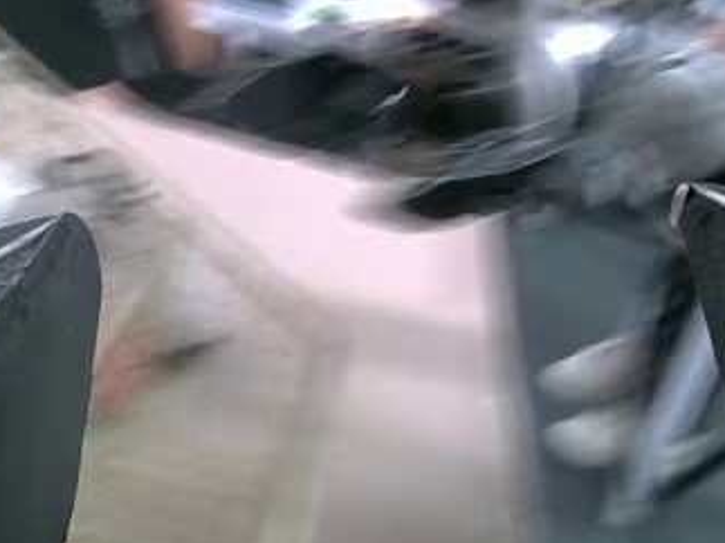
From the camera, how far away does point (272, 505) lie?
371mm

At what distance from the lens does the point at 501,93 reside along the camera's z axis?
1.063 feet

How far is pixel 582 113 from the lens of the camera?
34.0 centimetres

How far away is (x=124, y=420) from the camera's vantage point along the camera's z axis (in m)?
0.39

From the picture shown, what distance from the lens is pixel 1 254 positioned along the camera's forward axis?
0.08m

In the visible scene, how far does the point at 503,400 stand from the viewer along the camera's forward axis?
1.573ft

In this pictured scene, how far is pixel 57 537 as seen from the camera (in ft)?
0.28

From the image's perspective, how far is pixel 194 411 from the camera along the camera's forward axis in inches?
16.17

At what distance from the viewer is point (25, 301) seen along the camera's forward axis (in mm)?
75
